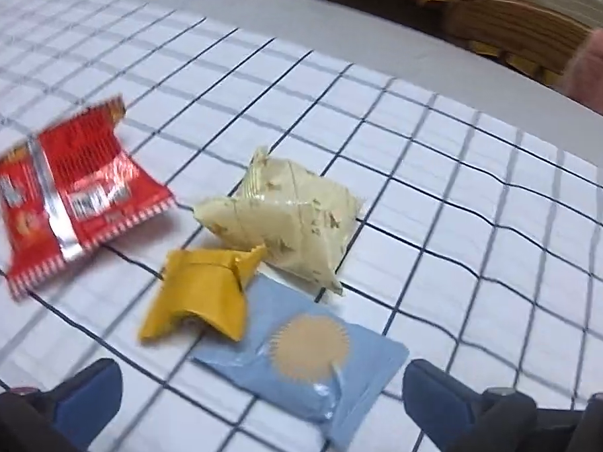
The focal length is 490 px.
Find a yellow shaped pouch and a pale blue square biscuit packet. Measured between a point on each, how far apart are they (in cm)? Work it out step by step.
Yellow shaped pouch: pixel (203, 285), depth ≈ 22.0 cm
Pale blue square biscuit packet: pixel (335, 404), depth ≈ 20.1 cm
Offset across the image ≈ 7.6 cm
Depth offset = 22.0 − 20.1 = 1.9 cm
Straight-line distance = √(offset across the image² + depth offset²) = √(7.6² + 1.9²) = 7.8 cm
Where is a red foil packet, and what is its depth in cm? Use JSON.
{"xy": [71, 186], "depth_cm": 24.8}
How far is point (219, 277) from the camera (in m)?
0.222
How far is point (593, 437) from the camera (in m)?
0.065
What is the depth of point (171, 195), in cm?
25.6
